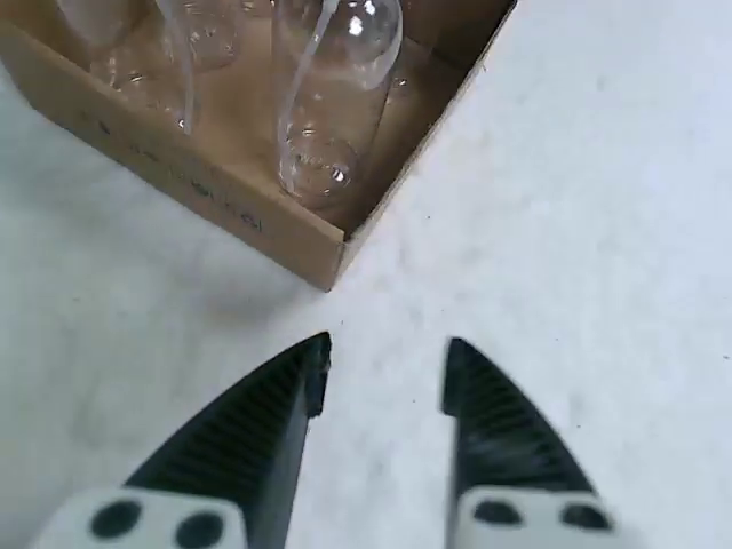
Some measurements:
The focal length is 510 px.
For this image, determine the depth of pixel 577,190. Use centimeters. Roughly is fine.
26
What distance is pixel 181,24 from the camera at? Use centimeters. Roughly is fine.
25
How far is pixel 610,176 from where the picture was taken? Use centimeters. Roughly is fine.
27
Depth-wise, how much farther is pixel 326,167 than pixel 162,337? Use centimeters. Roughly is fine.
4
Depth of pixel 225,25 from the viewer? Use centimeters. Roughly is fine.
25
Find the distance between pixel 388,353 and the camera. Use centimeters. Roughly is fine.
21
